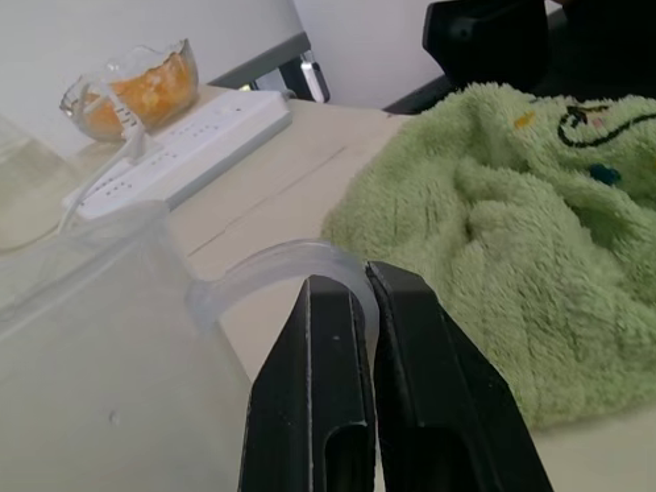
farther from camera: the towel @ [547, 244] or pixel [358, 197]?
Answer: It's pixel [358, 197].
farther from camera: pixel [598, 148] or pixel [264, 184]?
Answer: It's pixel [264, 184].
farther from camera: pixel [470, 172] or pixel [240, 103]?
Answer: It's pixel [240, 103].
